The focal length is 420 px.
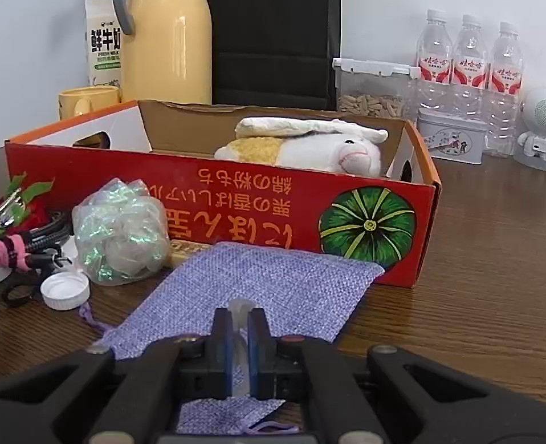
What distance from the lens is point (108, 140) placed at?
17.17 inches

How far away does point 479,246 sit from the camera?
330 mm

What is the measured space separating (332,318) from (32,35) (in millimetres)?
1078

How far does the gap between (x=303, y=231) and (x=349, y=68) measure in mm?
404

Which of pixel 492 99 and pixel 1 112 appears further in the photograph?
pixel 1 112

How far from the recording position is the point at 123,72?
572mm

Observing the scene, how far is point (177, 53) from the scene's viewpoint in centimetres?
55.0

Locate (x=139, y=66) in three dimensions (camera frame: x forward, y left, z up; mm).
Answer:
(550, 186, 220)

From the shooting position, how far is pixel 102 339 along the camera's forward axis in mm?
197

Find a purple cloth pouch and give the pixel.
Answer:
[255, 290]

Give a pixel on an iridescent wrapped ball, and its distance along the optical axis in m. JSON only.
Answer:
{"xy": [121, 231], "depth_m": 0.233}

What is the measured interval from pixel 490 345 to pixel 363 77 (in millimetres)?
468

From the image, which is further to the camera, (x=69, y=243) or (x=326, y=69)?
(x=326, y=69)

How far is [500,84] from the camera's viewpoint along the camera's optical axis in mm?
590

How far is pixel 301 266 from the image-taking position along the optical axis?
0.226 meters

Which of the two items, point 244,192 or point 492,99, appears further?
point 492,99

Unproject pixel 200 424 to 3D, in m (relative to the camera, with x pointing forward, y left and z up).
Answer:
(0.157, 0.028, -0.082)

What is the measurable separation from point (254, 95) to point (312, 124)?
0.398 metres

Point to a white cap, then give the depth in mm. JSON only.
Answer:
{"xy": [64, 290], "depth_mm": 226}

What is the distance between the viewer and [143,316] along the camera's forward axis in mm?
211
